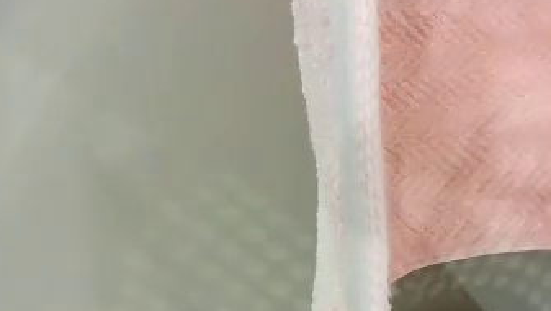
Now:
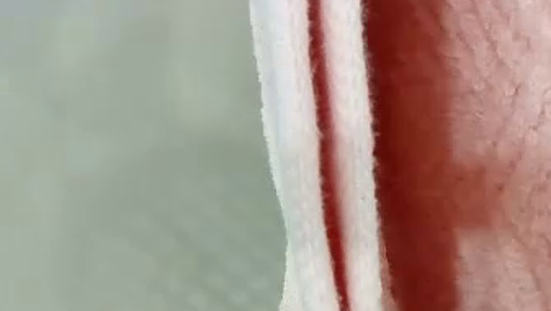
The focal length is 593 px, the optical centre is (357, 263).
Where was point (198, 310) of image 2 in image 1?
[238, 300]
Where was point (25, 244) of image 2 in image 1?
[47, 234]
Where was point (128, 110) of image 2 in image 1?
[163, 87]
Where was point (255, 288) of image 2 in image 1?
[299, 276]
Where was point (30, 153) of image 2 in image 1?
[53, 134]
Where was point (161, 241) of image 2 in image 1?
[198, 227]
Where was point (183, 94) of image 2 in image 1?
[223, 70]
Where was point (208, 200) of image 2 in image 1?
[249, 183]
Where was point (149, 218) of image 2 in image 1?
[185, 203]
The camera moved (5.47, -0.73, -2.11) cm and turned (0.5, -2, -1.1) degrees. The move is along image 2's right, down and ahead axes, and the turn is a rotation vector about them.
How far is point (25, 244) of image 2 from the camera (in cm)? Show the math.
Match in image 1: (47, 234)
Lens distortion: too large to triangulate
Depth ~ 44.3 cm
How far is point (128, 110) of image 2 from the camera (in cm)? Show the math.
Match in image 1: (163, 87)
Lens distortion: too large to triangulate
Depth ~ 43.1 cm
